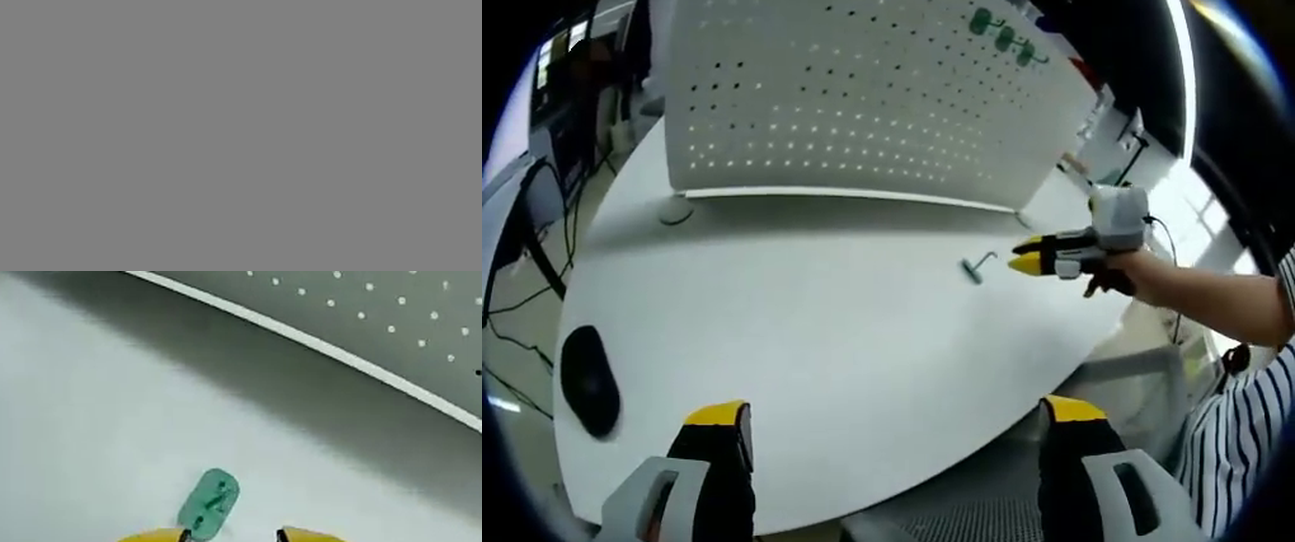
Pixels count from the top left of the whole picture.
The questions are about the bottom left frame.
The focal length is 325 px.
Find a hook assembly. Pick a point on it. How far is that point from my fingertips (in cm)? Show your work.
Where the fingertips would meet: pixel (256, 509), depth ≈ 12.8 cm
Hook assembly: pixel (210, 503), depth ≈ 17.4 cm
Forward = object depth - fingertip depth = 17.4 - 12.8 = 4.6 cm
Right of the fingertips ≈ -2.2 cm
Down from the fingertips ≈ 1.5 cm
Total distance = √(forward² + right² + down²) = √(4.6² + (-2.2)² + 1.5²) = 5.3 cm
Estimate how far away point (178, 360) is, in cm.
26.7
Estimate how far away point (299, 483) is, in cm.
19.1
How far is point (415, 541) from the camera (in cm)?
15.8
